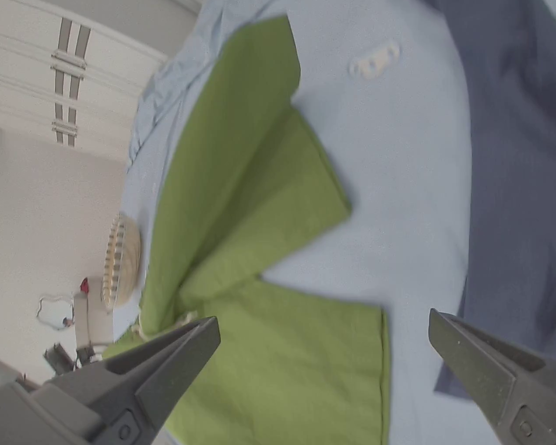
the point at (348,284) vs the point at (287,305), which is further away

the point at (287,305)

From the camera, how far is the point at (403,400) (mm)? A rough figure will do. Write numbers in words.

one hundred ten millimetres

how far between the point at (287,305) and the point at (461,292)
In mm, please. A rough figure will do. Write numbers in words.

one hundred thirty millimetres

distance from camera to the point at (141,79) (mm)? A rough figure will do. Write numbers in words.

one thousand one hundred thirty-five millimetres

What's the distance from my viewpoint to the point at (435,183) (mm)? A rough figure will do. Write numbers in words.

one hundred eighteen millimetres

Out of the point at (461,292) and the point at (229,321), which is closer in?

the point at (461,292)

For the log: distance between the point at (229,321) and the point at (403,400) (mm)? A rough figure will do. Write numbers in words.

one hundred eighty-two millimetres

